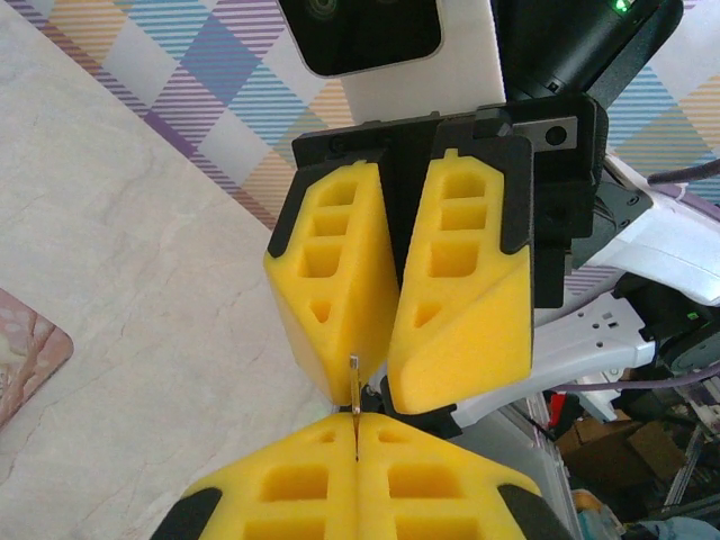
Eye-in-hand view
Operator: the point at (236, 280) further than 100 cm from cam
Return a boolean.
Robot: false
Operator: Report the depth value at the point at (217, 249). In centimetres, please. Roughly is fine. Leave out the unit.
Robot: 57
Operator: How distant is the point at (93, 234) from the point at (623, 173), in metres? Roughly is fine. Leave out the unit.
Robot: 0.47
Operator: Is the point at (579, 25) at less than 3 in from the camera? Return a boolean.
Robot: false
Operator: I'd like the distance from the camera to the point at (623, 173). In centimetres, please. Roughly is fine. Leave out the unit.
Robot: 29
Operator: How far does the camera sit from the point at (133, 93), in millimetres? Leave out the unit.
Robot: 668
